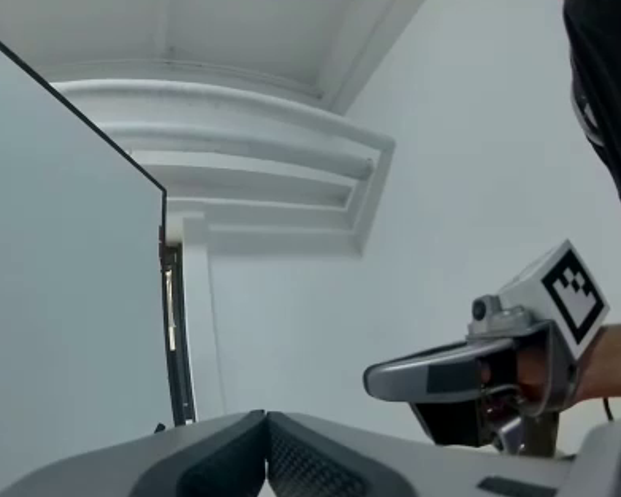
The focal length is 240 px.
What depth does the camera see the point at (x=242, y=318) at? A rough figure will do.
The depth is 1.00 metres.
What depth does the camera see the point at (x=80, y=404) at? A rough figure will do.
The depth is 0.24 metres.
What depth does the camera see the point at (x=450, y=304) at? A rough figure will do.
The depth is 0.98 metres.
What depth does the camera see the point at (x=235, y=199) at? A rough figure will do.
The depth is 1.30 metres.
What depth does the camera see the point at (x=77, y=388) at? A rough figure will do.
The depth is 0.25 metres.
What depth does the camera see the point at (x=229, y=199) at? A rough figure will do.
The depth is 1.28 metres.
